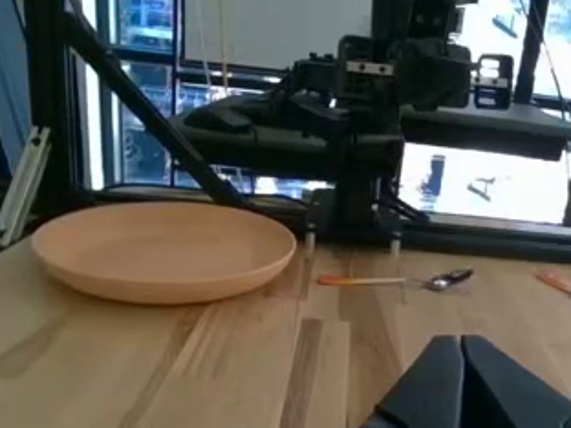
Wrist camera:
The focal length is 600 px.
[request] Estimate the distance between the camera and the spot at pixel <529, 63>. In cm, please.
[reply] 145.4
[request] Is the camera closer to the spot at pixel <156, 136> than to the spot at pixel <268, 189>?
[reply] Yes
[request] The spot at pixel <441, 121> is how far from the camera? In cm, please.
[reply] 102.4
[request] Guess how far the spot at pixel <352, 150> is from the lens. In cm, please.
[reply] 71.9
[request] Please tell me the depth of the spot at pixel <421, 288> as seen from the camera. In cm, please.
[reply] 63.5
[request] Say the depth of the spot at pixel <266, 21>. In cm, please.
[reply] 325.3
